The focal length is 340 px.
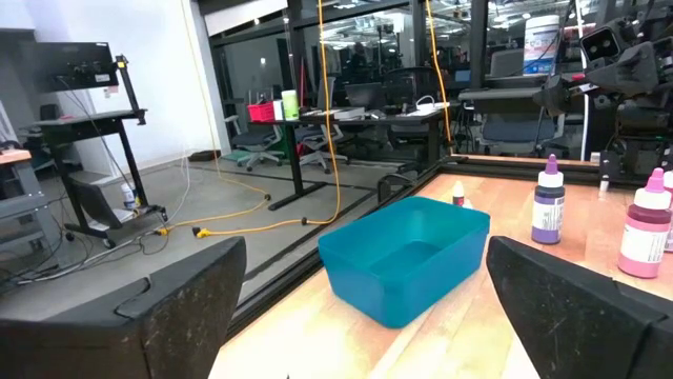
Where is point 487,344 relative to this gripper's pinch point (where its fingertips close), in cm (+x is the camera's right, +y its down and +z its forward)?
(12.7, 12.2, 20.5)

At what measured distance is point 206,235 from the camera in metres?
2.657

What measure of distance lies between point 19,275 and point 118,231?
24.86 inches

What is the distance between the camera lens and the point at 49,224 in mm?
2440

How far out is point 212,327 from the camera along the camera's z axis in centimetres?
8.4

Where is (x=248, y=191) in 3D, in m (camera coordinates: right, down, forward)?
(-0.963, -0.022, 3.613)

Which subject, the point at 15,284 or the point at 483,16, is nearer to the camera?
the point at 483,16

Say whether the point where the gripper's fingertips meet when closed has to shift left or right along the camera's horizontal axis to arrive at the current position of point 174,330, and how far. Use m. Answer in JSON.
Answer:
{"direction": "left", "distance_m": 0.043}

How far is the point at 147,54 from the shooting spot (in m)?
4.048

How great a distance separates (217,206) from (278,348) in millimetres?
3115

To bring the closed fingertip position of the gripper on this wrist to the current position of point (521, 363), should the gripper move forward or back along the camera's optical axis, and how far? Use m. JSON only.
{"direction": "forward", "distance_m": 0.181}

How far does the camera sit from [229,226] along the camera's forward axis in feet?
9.166

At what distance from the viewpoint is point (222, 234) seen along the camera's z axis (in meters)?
2.669

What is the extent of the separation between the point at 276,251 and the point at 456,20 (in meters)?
2.565

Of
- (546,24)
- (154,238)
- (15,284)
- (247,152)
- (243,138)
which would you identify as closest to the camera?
(546,24)

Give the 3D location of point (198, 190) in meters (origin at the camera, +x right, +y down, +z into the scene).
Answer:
(-1.591, -0.035, 3.826)

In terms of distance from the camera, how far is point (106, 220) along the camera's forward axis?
2.674 m

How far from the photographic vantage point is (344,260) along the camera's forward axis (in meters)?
0.352

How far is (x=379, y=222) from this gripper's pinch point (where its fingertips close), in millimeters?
351

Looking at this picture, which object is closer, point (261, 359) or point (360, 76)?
point (261, 359)

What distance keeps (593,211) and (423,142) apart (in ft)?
8.428

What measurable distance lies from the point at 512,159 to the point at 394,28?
9.701 feet

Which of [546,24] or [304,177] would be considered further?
[304,177]

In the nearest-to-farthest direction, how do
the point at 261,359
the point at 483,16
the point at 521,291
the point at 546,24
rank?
the point at 521,291
the point at 261,359
the point at 483,16
the point at 546,24

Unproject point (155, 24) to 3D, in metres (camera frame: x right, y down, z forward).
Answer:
(-2.214, -2.020, 4.047)

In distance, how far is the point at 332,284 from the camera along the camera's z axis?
1.297 feet

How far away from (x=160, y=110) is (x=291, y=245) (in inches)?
121.26
